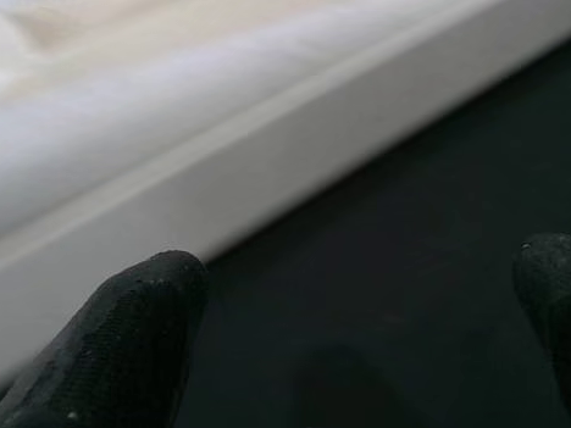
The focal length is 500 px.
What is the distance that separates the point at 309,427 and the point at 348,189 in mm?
94

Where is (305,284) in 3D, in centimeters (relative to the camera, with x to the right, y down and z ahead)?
(0.7, 2.4, 16.8)

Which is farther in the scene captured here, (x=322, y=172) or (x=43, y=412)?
(x=322, y=172)

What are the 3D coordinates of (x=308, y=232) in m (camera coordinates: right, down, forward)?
(0.009, 0.007, 0.184)

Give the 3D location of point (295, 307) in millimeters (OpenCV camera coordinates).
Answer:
(4, 30, 161)

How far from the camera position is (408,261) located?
6.54 inches

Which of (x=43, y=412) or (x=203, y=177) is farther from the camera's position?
(x=203, y=177)

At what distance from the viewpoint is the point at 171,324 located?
3.22 inches

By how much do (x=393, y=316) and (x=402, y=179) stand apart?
2.51 inches

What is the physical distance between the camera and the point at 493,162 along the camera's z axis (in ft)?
0.628

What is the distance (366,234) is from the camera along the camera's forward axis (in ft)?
0.586

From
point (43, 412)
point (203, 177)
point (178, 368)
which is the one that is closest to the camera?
point (43, 412)

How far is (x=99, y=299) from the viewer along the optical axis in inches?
3.00

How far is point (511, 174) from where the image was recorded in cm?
18.5

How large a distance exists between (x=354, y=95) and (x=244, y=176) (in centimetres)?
5.0

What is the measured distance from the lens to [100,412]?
0.208 ft

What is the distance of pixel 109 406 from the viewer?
0.065 metres

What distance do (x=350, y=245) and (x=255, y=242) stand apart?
0.116 feet

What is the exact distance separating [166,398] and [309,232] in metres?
0.110

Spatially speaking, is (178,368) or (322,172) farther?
(322,172)

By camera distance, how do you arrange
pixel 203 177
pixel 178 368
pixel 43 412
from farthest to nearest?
pixel 203 177 → pixel 178 368 → pixel 43 412

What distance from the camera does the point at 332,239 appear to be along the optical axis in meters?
0.180

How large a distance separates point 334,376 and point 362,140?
89 millimetres
